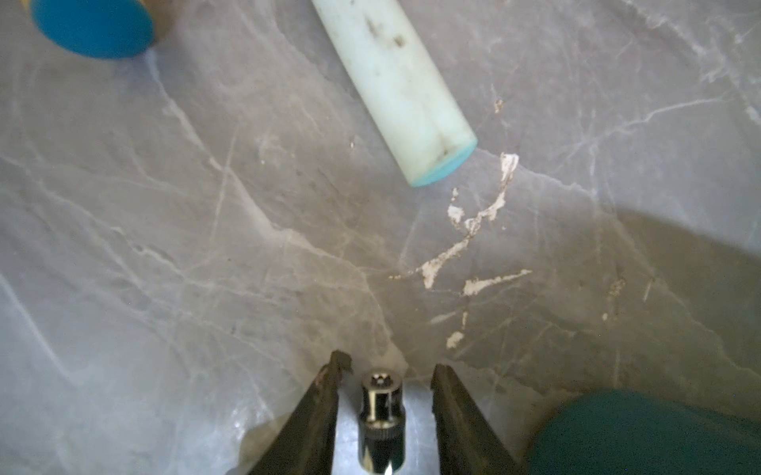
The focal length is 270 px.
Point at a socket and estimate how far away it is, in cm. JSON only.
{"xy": [382, 407], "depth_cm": 8.7}
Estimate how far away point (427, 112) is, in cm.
7.7
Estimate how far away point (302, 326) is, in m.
0.095
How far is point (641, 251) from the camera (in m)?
0.114
